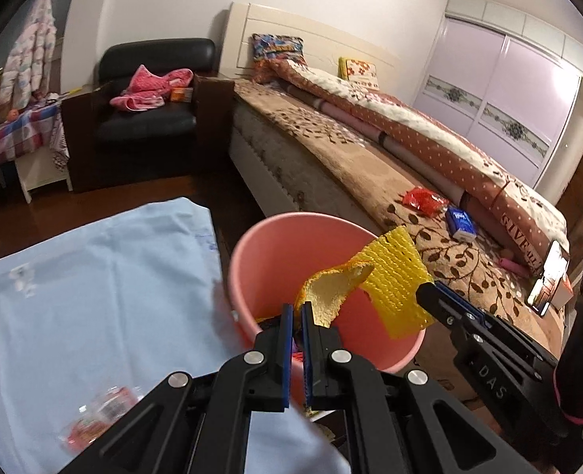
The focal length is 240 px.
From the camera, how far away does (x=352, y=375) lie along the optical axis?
0.06 meters

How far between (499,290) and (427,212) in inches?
8.55

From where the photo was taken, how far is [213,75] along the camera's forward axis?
126.4 centimetres

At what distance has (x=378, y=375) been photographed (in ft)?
0.21

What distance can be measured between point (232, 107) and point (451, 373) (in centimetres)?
131.7

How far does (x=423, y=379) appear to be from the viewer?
0.190ft

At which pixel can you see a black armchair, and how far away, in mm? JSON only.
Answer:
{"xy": [149, 111], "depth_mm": 973}

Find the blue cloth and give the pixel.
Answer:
(82, 297)

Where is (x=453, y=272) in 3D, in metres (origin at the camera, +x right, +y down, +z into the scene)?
(0.278, 0.059, 0.350)

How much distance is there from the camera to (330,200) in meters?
0.60

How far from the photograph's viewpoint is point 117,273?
0.22 m

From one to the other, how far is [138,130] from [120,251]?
1.00 meters

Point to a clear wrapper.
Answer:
(98, 412)

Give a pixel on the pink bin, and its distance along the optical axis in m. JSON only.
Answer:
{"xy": [260, 258], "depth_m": 0.288}

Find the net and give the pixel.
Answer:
(399, 278)

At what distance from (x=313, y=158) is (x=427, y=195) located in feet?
1.04

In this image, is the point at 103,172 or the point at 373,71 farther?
the point at 373,71

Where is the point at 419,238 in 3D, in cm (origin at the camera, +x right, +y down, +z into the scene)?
(23.2, 0.0, 40.3)

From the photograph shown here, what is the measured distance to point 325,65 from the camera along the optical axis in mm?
1610

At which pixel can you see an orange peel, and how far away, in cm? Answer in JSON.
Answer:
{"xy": [331, 293], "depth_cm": 14.0}

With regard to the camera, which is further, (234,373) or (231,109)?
(231,109)

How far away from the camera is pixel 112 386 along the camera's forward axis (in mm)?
139

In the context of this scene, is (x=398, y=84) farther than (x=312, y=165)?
Yes
